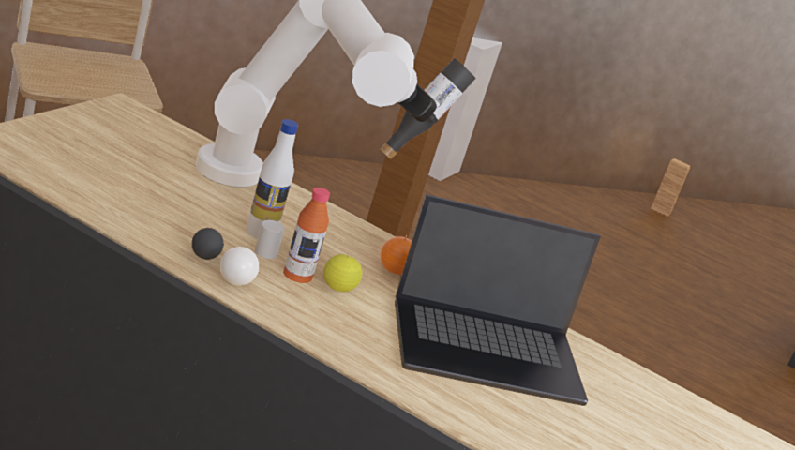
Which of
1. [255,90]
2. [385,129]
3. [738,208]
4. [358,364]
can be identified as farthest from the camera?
[738,208]

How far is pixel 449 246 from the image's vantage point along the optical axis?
2.218 meters

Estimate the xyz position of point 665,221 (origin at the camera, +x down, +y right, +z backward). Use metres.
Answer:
(-0.015, 1.204, -5.562)

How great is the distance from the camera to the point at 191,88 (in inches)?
187.84

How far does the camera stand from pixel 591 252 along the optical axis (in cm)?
224.8

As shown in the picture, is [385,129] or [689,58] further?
[689,58]

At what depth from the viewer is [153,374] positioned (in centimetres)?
184.2

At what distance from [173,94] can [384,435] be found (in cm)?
330.5

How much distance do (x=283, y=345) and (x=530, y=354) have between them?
623 mm

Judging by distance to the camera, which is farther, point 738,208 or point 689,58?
point 738,208

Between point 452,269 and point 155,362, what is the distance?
0.622 meters

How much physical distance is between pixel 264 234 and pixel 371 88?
12.93 inches

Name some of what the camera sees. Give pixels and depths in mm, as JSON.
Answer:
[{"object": "bottle", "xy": [307, 238], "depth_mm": 2177}, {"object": "ball", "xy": [207, 243], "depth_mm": 2161}]

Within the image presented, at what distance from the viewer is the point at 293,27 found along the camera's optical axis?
2361mm

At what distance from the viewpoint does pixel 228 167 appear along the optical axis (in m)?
2.475

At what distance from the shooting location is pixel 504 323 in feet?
7.449

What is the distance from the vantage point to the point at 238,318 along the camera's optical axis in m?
1.746

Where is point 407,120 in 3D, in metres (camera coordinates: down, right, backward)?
(-0.206, 0.019, -2.432)
